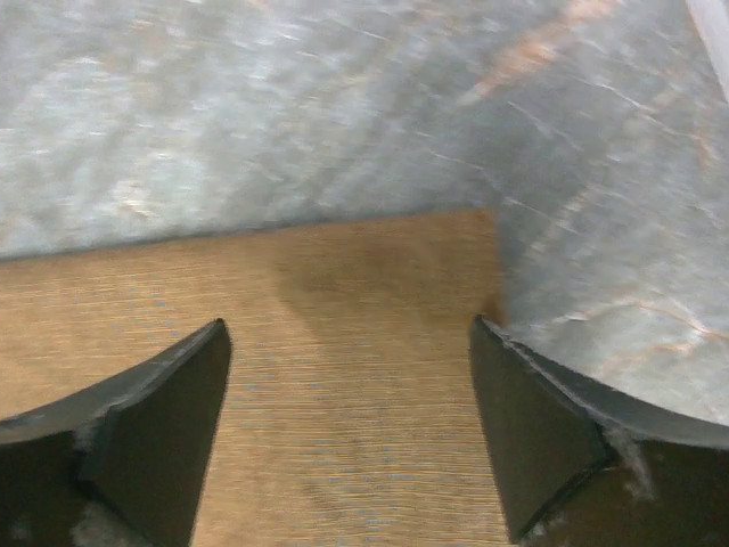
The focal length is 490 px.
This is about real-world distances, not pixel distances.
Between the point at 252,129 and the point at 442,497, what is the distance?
15.2 centimetres

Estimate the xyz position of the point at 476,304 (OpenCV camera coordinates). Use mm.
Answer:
(38, 11, 168)

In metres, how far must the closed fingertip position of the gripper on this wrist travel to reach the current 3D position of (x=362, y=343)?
0.031

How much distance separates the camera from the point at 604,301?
157 millimetres

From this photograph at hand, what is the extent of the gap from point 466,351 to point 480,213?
4.7 cm

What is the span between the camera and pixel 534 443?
0.318 feet

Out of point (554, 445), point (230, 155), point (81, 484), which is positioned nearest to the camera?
point (81, 484)

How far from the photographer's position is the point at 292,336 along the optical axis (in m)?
0.187

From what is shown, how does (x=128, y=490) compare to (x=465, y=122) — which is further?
(x=465, y=122)

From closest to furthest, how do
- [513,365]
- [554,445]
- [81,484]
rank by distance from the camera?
[81,484]
[554,445]
[513,365]

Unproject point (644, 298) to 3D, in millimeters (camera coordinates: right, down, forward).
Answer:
(87, 8, 154)

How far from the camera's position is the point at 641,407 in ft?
0.275

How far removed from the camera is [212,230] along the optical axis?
0.632 feet

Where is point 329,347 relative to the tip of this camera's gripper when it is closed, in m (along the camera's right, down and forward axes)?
(-0.008, 0.010, 0.033)

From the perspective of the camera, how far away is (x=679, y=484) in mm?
55

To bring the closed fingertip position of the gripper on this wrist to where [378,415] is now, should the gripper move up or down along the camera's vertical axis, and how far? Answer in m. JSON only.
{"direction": "down", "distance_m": 0.034}

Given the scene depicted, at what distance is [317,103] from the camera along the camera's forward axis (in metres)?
0.177

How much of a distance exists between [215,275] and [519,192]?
0.117 meters

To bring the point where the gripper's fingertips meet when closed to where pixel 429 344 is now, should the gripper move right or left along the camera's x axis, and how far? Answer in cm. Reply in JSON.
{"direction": "right", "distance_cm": 2.8}

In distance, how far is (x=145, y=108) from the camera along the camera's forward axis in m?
0.197

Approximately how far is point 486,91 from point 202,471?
141 millimetres

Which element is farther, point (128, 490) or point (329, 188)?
point (329, 188)

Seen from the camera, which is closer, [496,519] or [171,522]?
[171,522]

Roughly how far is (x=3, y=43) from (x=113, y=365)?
0.150 meters

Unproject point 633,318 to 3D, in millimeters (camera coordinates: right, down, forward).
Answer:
(84, 14, 155)

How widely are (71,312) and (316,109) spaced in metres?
0.141

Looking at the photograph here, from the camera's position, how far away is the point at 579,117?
0.155m
